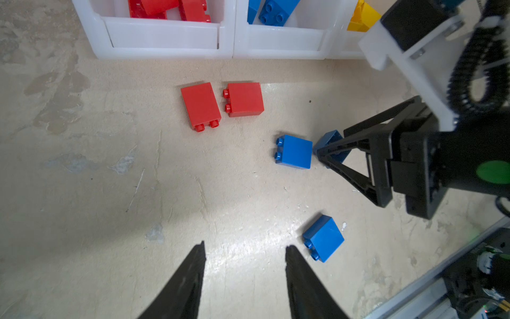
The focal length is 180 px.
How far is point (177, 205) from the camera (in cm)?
18.2
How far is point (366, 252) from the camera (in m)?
0.24
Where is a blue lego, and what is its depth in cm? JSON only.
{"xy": [323, 237], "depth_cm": 20.7}
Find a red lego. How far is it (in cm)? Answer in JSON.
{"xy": [199, 97], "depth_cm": 18.5}
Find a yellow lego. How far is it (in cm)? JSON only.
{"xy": [365, 17], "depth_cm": 24.1}
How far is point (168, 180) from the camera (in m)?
0.18
